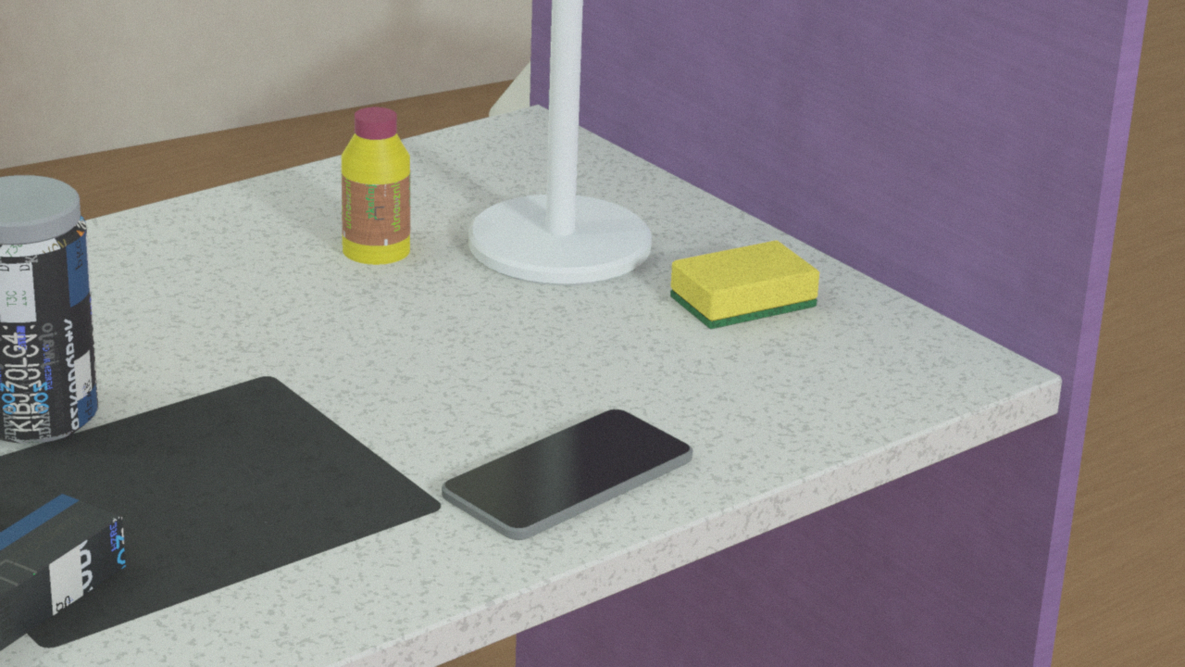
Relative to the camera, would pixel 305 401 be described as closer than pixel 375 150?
Yes

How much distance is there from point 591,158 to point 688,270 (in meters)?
0.272

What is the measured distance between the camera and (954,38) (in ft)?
5.358

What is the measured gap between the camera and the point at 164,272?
172.9 cm

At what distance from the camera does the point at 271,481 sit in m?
1.476

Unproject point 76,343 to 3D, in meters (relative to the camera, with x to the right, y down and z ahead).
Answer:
(-0.317, 0.006, 1.489)

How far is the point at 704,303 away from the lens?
1.679m

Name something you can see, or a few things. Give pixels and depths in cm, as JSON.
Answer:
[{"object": "phone", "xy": [566, 473], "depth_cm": 148.2}]

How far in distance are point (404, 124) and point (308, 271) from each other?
2358mm

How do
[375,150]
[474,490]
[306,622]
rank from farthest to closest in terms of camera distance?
1. [375,150]
2. [474,490]
3. [306,622]

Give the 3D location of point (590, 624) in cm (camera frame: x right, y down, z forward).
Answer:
(-0.2, 26.3, 218.8)

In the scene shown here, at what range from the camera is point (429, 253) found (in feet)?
5.818

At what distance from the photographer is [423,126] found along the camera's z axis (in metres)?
4.070

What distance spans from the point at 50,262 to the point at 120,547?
0.189 metres

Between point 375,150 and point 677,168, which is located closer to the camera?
point 375,150

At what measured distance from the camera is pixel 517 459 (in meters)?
1.495

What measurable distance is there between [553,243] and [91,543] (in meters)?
0.516

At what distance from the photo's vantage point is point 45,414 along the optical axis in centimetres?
149.4
